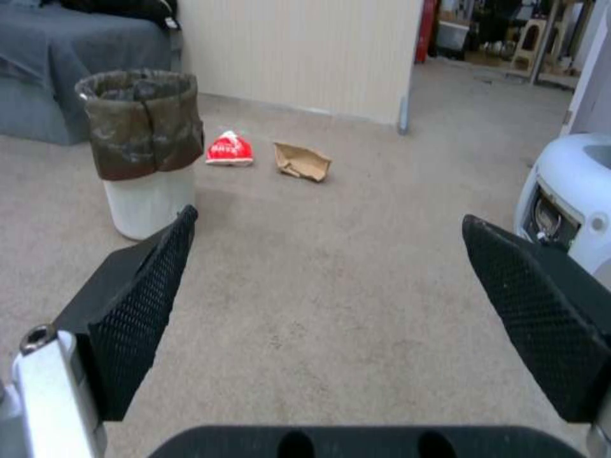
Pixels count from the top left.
What's the depth to the red wrapper near (228, 149)? (in mm) Estimated at 1067 millimeters.
What's the front-to-back distance from the trash bin near (146, 149) to the spot at (541, 48), relative to the camera? (in mm) 2445 millimeters farther.
Camera distance of the brown cardboard scrap near (303, 161)? (in mm) Maybe 1034 millimeters.
Camera-to-spot at (366, 155) range? (in mm) Maybe 1244 millimeters.
Compute the depth of the spot at (436, 139) in camera coordinates. (in mm) The spot at (436, 139) sits about 1475 millimeters away.
Quick check: how far is the brown cardboard scrap near (303, 161) from the red wrapper near (228, 149)? (in mm) Roughly 260 millimeters in a straight line.
